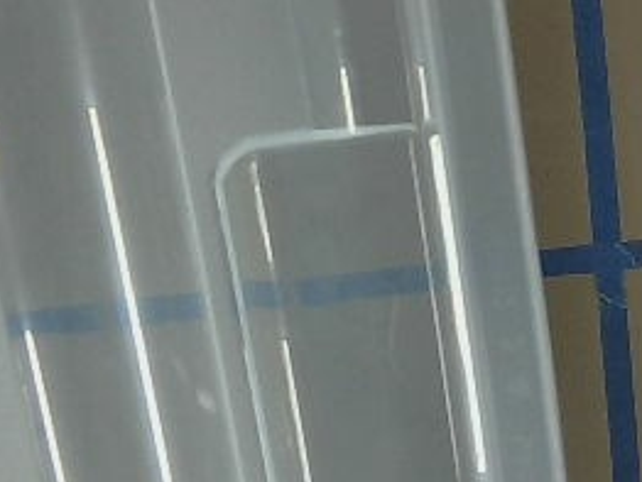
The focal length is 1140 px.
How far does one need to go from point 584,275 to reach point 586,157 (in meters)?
0.042

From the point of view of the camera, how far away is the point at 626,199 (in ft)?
1.265

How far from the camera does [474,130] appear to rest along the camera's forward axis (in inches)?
7.56

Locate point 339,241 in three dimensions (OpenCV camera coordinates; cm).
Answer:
(0.6, 0.0, 37.9)

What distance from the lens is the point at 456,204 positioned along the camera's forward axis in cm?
19.8

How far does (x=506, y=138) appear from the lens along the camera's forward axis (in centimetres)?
19.1

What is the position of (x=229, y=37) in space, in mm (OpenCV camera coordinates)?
(-30, -67, 373)

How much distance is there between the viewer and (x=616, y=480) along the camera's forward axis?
1.351 ft

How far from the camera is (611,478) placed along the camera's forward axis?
0.412m

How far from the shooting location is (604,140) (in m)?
0.381

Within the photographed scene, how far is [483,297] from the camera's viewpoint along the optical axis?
0.651 feet

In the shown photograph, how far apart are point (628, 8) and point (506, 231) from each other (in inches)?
7.97

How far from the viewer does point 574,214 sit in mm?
388

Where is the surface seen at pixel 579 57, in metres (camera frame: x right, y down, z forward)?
(0.086, -0.061, 0.374)
